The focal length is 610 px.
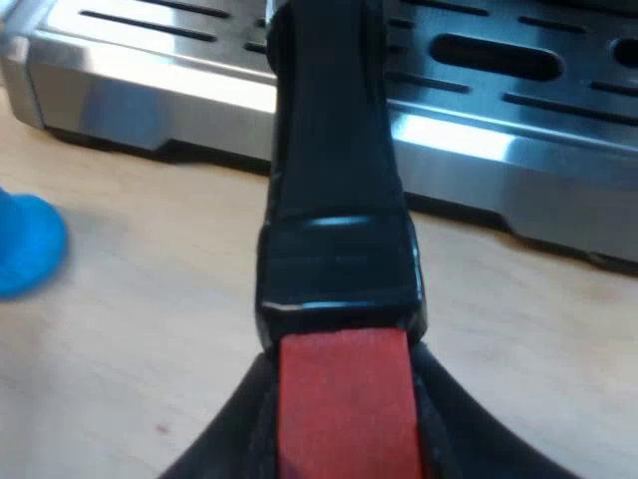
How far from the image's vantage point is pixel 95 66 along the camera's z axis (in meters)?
0.259

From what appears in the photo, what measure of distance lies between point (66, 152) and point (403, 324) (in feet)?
0.861

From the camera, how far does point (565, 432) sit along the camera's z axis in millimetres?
235

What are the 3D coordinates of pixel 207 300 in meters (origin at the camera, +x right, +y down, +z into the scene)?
(-0.052, 0.022, 0.263)

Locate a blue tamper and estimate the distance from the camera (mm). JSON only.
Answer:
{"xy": [25, 244], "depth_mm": 256}

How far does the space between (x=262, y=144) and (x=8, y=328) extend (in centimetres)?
13.2

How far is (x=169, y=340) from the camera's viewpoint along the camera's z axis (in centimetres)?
25.4

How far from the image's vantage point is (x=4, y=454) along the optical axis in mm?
231

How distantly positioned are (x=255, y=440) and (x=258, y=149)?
20.1 cm

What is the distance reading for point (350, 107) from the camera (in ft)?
0.360

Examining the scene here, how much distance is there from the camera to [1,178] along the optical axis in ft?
0.972

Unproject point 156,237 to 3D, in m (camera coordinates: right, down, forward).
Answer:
(-0.079, -0.006, 0.279)

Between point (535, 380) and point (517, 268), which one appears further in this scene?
point (517, 268)

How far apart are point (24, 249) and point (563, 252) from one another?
23.3 cm

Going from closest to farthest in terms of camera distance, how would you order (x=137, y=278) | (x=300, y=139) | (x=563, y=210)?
(x=300, y=139) < (x=563, y=210) < (x=137, y=278)

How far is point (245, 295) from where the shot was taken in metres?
0.264

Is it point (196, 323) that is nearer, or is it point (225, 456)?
point (225, 456)

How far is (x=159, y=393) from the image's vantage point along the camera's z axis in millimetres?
243
